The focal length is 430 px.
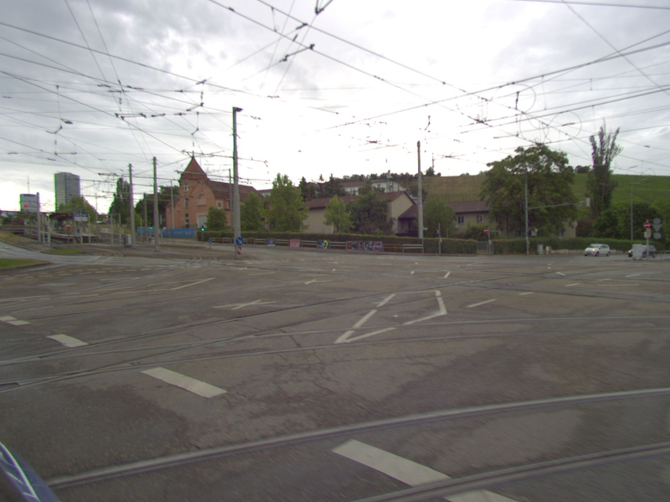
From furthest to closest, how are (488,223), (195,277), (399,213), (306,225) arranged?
1. (399,213)
2. (306,225)
3. (488,223)
4. (195,277)

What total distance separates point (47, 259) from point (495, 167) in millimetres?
58133

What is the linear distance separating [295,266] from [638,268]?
12597mm

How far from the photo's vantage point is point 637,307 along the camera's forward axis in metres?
6.74

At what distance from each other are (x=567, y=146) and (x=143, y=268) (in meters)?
62.4

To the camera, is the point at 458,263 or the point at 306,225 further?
the point at 306,225

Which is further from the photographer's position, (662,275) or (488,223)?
(488,223)

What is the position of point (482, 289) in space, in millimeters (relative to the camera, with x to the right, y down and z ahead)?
(2953, 753, 8480)

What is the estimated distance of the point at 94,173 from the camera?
4718 cm

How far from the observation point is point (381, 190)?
70242 mm

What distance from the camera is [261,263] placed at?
45.6ft

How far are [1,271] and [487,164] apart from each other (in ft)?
193

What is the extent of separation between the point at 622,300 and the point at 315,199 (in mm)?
73226

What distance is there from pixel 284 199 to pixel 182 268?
52.3 metres

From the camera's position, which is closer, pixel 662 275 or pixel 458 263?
pixel 662 275

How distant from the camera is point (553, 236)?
5648cm

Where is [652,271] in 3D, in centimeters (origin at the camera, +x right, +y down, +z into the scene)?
(1119, 68, 1461)

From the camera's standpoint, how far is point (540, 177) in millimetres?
59027

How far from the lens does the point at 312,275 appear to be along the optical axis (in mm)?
10397

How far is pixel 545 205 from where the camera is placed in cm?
5698

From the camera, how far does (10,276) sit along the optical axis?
9.07 metres

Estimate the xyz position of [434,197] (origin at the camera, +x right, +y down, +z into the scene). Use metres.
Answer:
(12.28, -6.46, 52.72)

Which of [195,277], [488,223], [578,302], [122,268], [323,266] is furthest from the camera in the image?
[488,223]
